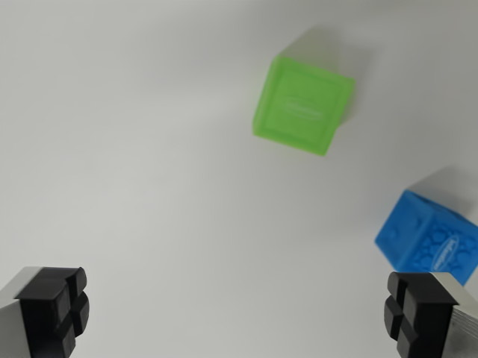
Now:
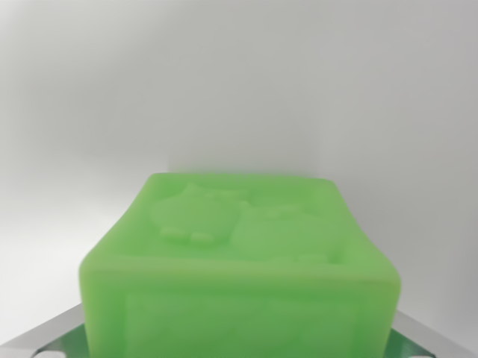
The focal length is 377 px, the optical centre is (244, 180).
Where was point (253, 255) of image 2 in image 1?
[319, 73]
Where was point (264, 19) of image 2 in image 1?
[332, 13]
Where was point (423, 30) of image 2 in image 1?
[385, 33]
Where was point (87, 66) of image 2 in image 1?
[263, 11]
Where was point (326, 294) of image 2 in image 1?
[338, 83]
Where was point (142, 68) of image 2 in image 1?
[282, 18]
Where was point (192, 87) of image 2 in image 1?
[298, 30]
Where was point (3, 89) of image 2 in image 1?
[228, 11]
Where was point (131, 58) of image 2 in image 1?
[280, 13]
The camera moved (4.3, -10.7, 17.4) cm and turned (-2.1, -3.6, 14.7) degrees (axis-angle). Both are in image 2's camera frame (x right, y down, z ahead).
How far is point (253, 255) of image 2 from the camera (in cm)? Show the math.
Same point in image 1: (319, 73)
Lens distortion: small
Corrected for the turn = (319, 73) rotated by (2.1, 3.6, -14.7) degrees = (312, 38)
Disparity in y = 38 − 255 = -217 px
Pixels from centre = 38 − 180 = -142 px
Depth = (focal length × move down − pixels from centre × move ahead) / disparity = (377 × (-10.7) − (-142) × 17.4) / (-217) = (-4033.9 − (-2470.8)) / (-217) = -1563.1 / (-217) = 7.2 cm
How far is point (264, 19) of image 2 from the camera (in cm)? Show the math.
Same point in image 1: (332, 13)
Lens distortion: small
Corrected for the turn = (332, 13) rotated by (2.1, 3.6, -14.7) degrees = (310, -27)
Disparity in x = 310 − 264 = 46 px
Pixels from centre = 310 − 244 = 66 px
Depth = (focal length × move right − pixels from centre × move ahead) / disparity = (377 × 4.3 − 66 × 17.4) / 46 = (1621.1 − 1148.4) / 46 = 472.7 / 46 = 10.3 cm
